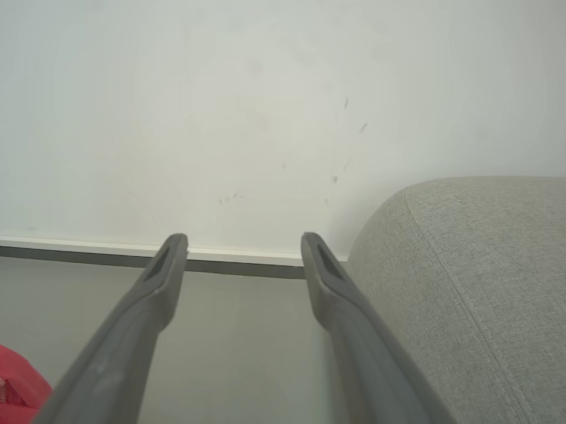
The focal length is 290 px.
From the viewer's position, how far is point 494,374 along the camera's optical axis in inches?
7.08

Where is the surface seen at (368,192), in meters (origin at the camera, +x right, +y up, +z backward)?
(0.152, 0.035, -0.537)

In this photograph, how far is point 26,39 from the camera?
16.33 inches

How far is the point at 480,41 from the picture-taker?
40.7cm

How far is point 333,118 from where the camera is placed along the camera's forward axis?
0.468 meters

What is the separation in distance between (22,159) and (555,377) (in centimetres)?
80.7

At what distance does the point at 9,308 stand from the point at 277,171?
0.673m

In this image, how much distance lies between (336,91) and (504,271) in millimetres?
328

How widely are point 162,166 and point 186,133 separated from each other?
0.087 m

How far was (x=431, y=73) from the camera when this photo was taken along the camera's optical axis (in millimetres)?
431

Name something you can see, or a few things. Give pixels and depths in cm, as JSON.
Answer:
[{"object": "white wall", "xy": [230, 116], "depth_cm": 47.3}]

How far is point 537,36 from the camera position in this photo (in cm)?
40.0

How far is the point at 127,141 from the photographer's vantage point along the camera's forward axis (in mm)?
503

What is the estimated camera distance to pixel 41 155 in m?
0.523

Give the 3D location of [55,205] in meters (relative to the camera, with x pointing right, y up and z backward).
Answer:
(-0.512, 0.018, -0.589)

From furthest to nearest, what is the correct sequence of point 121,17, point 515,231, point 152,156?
point 152,156 > point 121,17 > point 515,231

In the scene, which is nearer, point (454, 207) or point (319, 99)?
point (454, 207)
